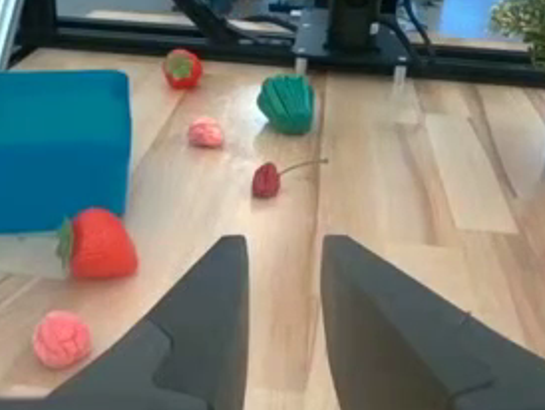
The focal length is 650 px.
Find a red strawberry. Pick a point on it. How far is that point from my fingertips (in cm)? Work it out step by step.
Where the fingertips would meet: at (297, 255), depth ≈ 10.9 cm
Red strawberry: at (98, 249), depth ≈ 35.6 cm
Forward = object depth − fingertip depth = 35.6 − 10.9 = 24.7 cm
Right of the fingertips ≈ -8.6 cm
Down from the fingertips ≈ 3.9 cm
Total distance = √(forward² + right² + down²) = √(24.7² + (-8.6)² + 3.9²) = 26.4 cm
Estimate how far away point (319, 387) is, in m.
0.30
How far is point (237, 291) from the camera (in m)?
0.08
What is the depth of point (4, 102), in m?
0.48
